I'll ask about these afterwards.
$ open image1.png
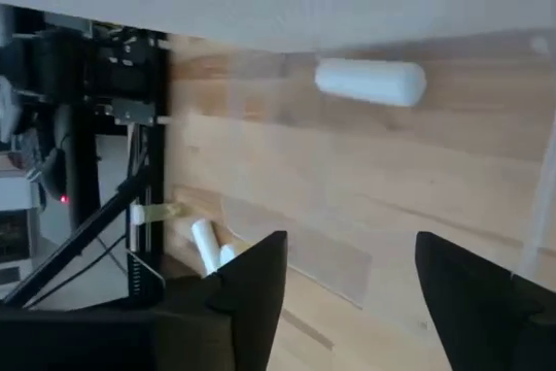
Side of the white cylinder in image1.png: right.
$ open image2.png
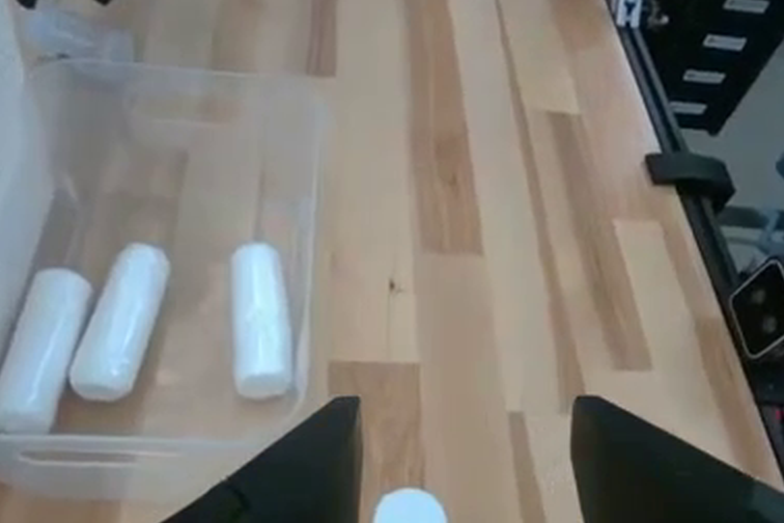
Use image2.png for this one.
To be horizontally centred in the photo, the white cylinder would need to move right.
